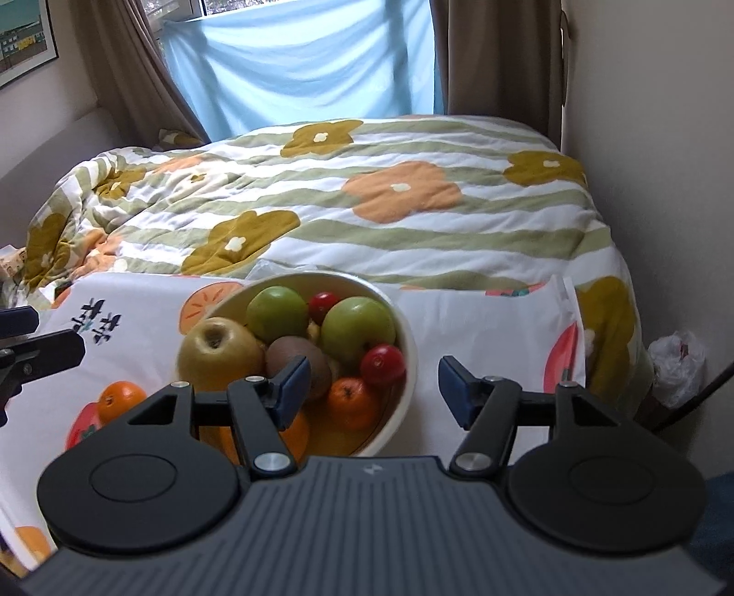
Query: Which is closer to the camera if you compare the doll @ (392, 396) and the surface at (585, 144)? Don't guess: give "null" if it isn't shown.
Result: null
Query: depth from camera for the bowl @ (403, 339)
I need it in mm. A rough figure will do. Spell it out. Don't guess: give "null" if it isn't shown.
Result: two hundred fifty-one millimetres
